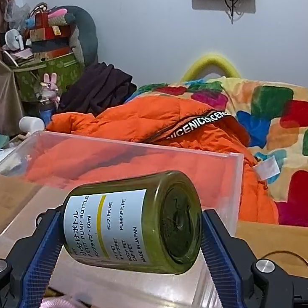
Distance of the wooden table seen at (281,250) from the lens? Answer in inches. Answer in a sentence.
The distance from the camera to the wooden table seen at (281,250) is 8.8 inches.
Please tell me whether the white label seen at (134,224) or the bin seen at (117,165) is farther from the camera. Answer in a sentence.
Between the bin seen at (117,165) and the white label seen at (134,224), the one that lies farther from the camera is the bin.
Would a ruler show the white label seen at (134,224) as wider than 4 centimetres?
no
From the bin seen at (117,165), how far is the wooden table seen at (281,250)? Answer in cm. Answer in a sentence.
Between the bin seen at (117,165) and the wooden table seen at (281,250), the distance is 20.8 centimetres.
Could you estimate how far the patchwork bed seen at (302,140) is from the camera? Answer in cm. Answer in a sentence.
The camera is separated from the patchwork bed seen at (302,140) by 58.8 centimetres.
